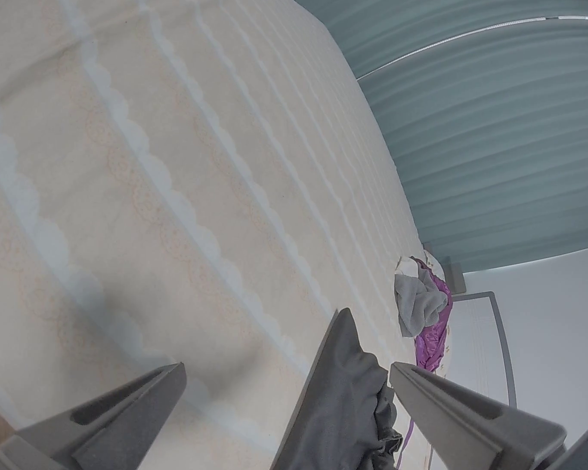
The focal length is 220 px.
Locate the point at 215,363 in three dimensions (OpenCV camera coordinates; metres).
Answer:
(-0.052, 0.084, 0.127)

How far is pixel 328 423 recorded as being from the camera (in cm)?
17.3

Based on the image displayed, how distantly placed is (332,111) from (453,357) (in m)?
1.448

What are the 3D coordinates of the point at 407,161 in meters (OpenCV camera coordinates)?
(0.795, -0.529, 1.459)

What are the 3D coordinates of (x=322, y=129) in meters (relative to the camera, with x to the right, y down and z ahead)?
(0.050, -0.190, 0.384)

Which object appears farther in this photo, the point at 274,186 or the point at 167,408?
the point at 274,186

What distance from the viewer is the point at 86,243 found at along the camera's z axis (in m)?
0.088

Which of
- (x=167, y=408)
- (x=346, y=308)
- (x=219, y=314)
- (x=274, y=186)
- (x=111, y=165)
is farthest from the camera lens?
(x=346, y=308)

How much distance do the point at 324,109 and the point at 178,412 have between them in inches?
19.99

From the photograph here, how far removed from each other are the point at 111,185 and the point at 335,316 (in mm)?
257

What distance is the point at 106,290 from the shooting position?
0.298ft

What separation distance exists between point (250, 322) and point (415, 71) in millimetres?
1677

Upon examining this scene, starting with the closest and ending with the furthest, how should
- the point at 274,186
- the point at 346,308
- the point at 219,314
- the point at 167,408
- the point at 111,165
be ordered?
1. the point at 167,408
2. the point at 111,165
3. the point at 219,314
4. the point at 274,186
5. the point at 346,308

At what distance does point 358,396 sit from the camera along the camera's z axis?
233mm

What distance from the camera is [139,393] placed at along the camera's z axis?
0.054 meters

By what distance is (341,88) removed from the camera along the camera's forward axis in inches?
25.58

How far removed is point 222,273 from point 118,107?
0.451 ft

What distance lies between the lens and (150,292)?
11.0cm

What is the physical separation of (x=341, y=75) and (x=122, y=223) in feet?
3.029

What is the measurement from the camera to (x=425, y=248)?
1702mm

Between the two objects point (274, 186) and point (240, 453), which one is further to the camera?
point (274, 186)

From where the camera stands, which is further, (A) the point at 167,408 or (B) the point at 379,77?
(B) the point at 379,77

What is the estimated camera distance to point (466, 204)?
54.85 inches
